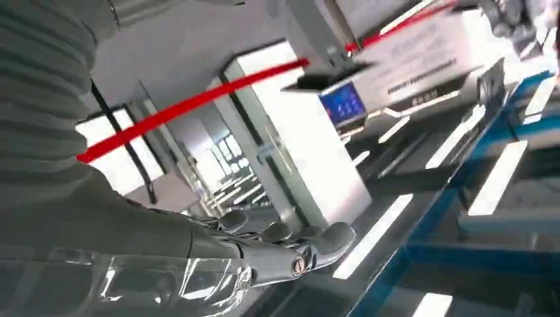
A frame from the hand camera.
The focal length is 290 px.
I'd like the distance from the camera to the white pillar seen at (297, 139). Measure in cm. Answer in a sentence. The estimated depth of the white pillar seen at (297, 139) from the camera is 386.5 cm.
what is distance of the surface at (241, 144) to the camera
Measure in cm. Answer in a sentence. The surface at (241, 144) has a depth from the camera of 440.2 cm.
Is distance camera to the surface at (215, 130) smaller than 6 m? yep
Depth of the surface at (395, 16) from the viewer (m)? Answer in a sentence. The surface at (395, 16) sits 6.262 m from the camera.
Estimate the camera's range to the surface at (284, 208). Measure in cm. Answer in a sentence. The distance between the lens and the surface at (284, 208) is 430.2 cm.
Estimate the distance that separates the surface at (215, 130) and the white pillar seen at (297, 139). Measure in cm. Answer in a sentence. Measured in 3D, the distance from the surface at (215, 130) to the white pillar seen at (297, 139) is 130.6 cm.
